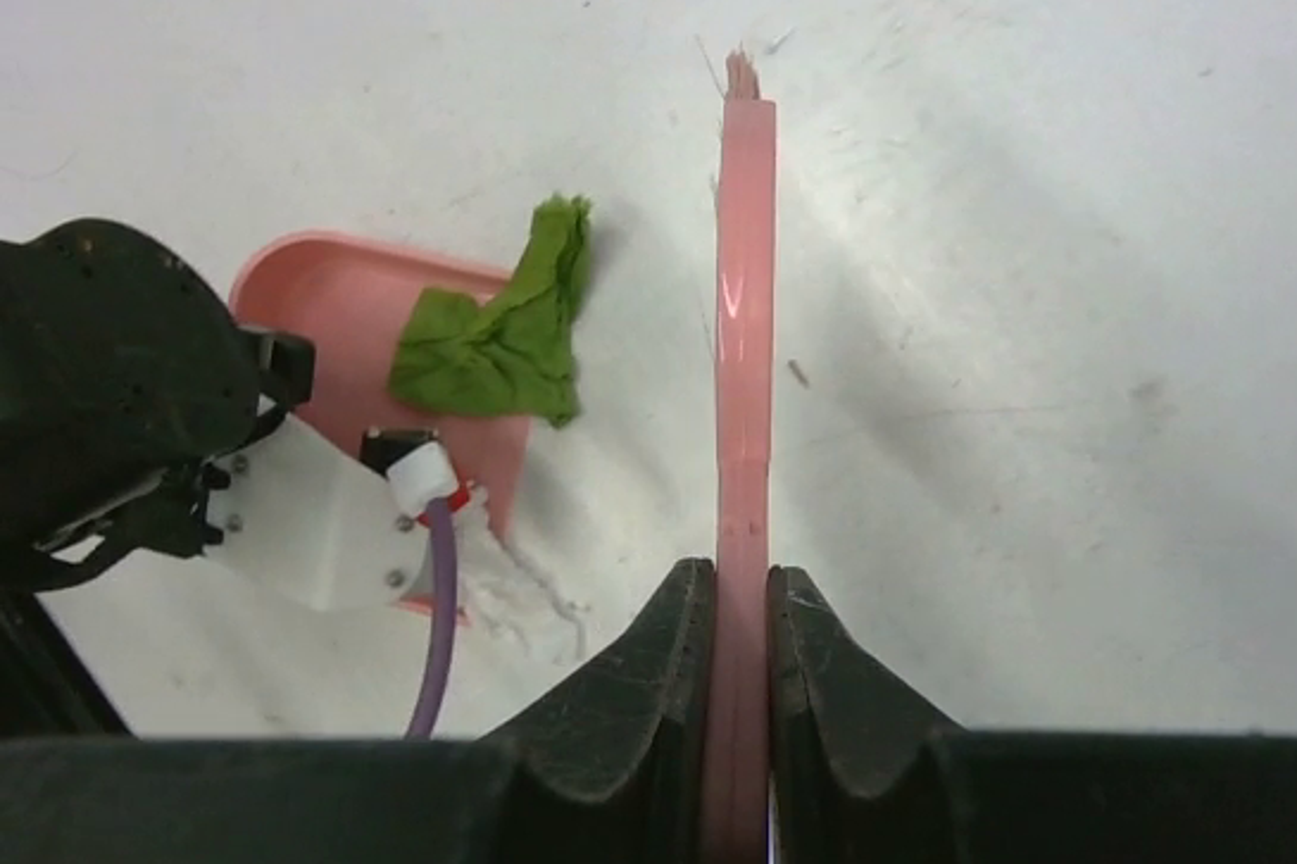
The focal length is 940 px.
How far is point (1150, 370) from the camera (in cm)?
33.7
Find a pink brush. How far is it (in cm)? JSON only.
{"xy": [731, 808], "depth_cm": 11.5}
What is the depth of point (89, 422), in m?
0.188
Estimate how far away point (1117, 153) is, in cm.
33.4
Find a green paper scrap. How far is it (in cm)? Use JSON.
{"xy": [484, 360], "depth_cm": 36.8}
